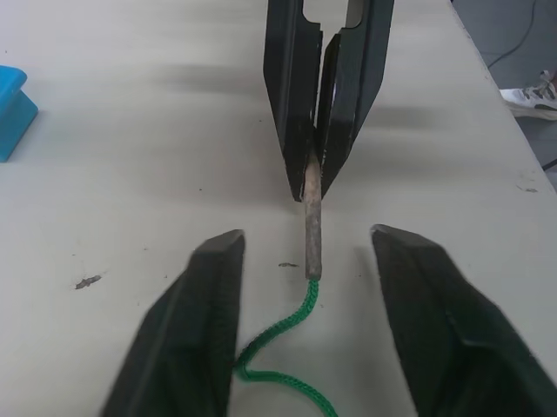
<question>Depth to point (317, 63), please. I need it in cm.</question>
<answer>9.6 cm</answer>
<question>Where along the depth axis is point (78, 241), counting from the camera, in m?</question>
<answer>0.109 m</answer>
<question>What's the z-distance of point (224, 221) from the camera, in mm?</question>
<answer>113 mm</answer>
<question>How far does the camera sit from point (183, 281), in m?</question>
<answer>0.069 m</answer>
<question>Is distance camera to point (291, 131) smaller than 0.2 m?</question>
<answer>Yes</answer>
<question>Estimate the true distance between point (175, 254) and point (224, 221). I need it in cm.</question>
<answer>1.8 cm</answer>
